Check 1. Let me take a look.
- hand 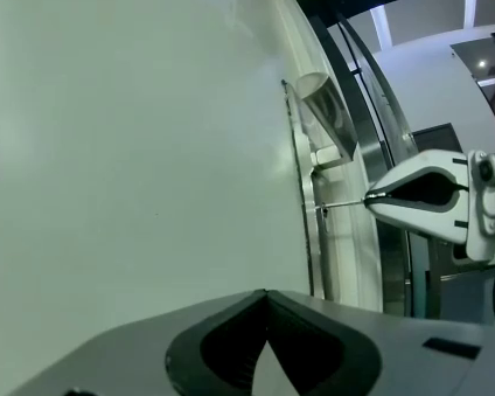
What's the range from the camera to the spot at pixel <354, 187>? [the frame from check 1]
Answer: Around 25.6 cm.
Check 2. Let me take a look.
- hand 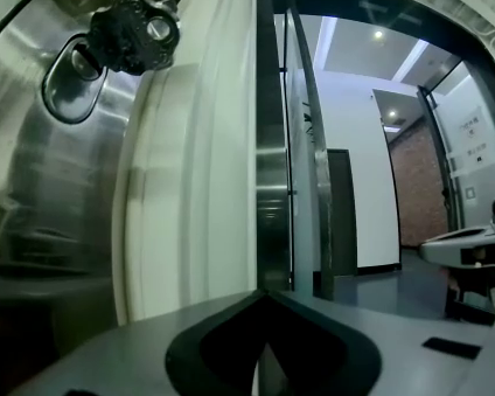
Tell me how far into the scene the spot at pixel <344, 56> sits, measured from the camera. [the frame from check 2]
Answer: Around 304.6 cm.
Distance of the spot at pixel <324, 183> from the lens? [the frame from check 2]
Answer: Around 41.7 cm.
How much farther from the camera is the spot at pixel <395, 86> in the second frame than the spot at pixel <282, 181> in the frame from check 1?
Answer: 308.9 cm.
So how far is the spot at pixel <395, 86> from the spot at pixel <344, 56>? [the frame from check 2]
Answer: Around 167.5 cm.
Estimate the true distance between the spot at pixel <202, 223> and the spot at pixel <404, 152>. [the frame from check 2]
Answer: Around 562.5 cm.
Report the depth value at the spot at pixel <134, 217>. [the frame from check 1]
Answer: Around 7.0 cm.
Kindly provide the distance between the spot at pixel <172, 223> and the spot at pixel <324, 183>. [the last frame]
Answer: Around 40.7 cm.
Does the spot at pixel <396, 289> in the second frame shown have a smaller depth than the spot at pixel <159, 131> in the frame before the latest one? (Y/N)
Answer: N.
